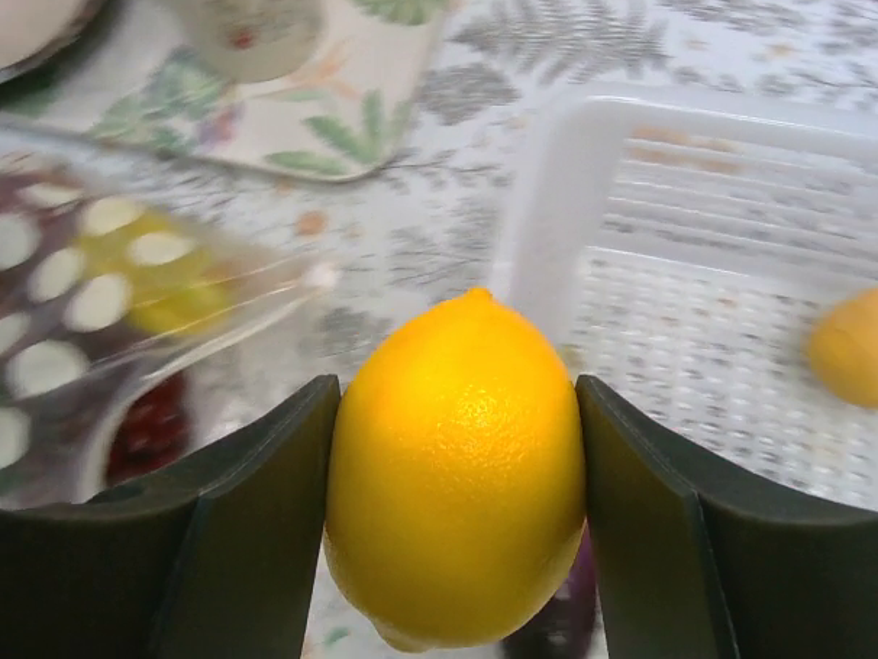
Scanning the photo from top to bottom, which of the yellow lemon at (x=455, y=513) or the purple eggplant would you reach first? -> the yellow lemon
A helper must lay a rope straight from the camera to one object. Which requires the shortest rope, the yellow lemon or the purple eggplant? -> the yellow lemon
